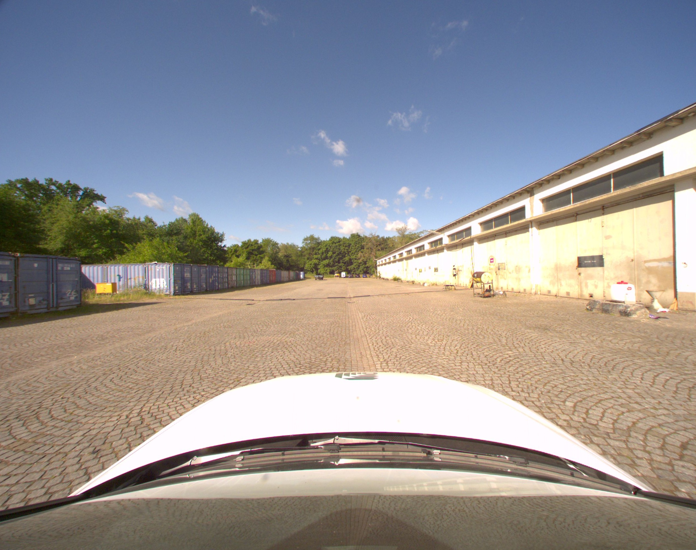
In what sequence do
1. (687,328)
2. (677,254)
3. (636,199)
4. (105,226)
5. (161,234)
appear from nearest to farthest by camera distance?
(687,328) < (677,254) < (636,199) < (105,226) < (161,234)

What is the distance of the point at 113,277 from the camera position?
2006cm

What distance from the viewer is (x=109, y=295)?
733 inches

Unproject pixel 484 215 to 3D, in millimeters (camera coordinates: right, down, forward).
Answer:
(9206, -4010, 18161)

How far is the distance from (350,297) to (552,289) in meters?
11.2

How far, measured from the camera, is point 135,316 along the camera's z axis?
426 inches

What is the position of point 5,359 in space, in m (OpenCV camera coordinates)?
(-7.02, 1.73, 5.26)

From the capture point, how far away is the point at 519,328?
627 centimetres

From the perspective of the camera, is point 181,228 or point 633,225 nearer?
point 633,225

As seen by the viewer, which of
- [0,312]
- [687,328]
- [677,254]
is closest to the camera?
[687,328]

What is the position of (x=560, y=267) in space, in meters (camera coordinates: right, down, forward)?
(9.61, -0.25, 12.06)

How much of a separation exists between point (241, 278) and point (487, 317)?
3232 cm

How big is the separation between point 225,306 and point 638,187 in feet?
58.5

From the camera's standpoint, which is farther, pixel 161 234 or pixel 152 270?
pixel 161 234

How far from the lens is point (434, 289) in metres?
19.4

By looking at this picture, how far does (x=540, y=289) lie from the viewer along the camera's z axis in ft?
43.7

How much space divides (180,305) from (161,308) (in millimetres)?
1336

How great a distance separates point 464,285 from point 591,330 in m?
16.9

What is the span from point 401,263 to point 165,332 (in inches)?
1628

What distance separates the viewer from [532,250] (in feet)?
44.7

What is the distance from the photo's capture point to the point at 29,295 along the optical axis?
1089cm

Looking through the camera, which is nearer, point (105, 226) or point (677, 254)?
point (677, 254)

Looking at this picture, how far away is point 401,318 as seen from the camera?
8733 mm
